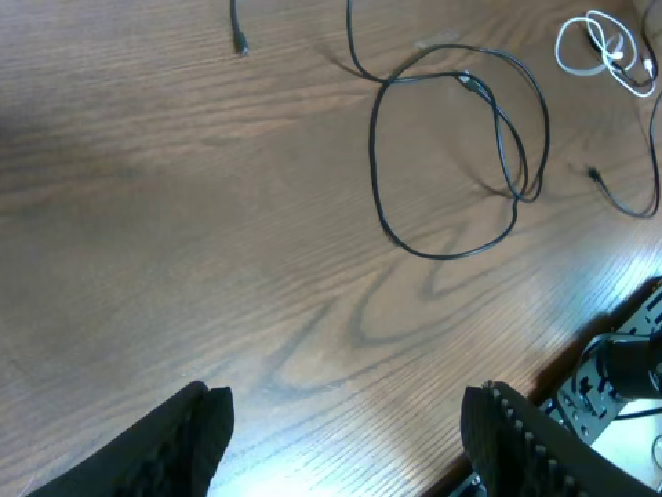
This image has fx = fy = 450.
At what distance from the camera does pixel (337, 198) appear?
About 46.8 cm

Between pixel (348, 398) and pixel (424, 261), what's the distance?
About 16.7 cm

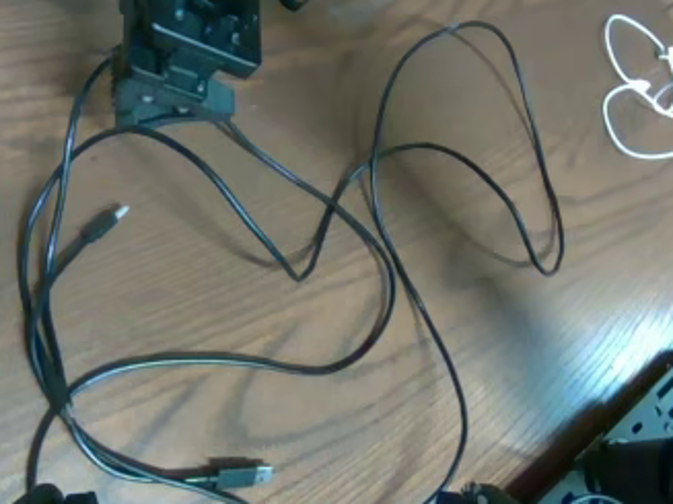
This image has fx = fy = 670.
At what distance from the camera does pixel (330, 500) appear?
About 44.8 cm

Between pixel (287, 180) and pixel (254, 31), what's the distance?
About 17.2 cm

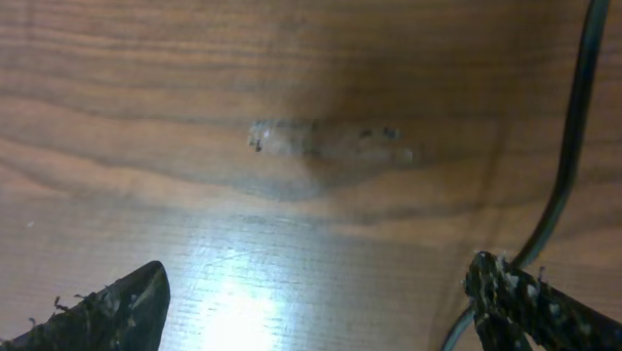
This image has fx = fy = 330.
At what distance from the camera does pixel (305, 45) appear?
About 16.5 cm

Between pixel (55, 242) and pixel (386, 216), what's the distance?
About 18.5 cm

